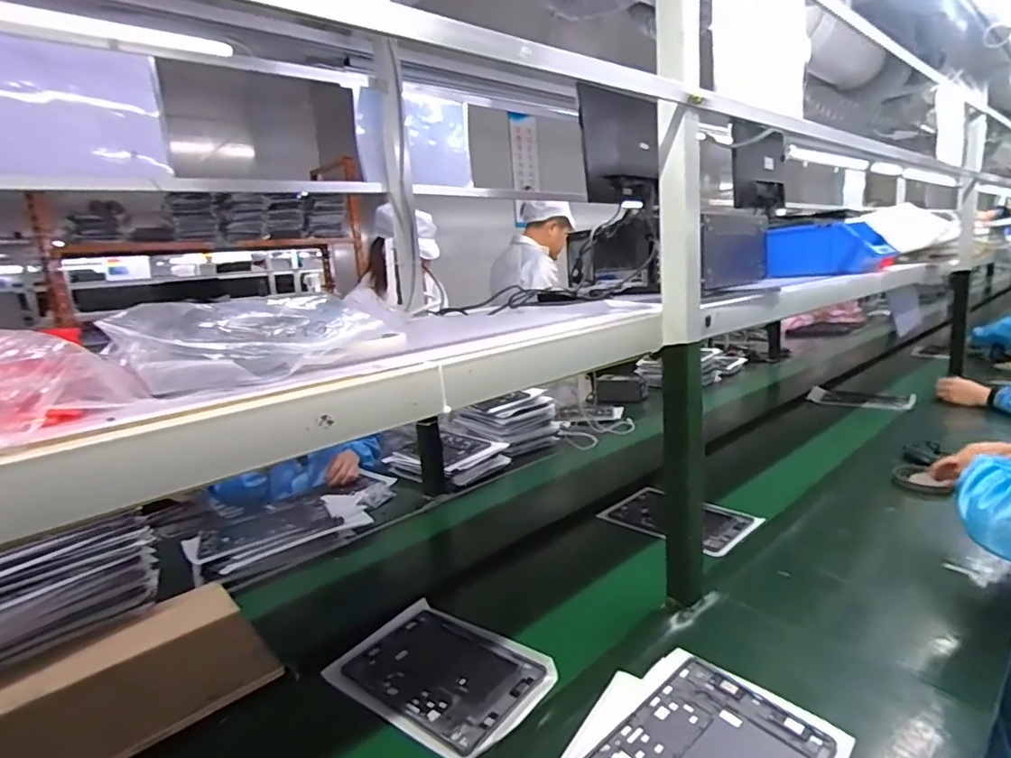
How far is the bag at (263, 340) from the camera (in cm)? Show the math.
Edges: (104, 352), (395, 334)
Real size ≈ 27.7 cm
Apparent size = sqrt((395 - 104)^2 + (352 - 334)^2) = 292 px
Focal length ≈ 560 px
Distance from the camera = focal length * real size / apparent size = 560 * 27.7 / 292 = 53.1 cm
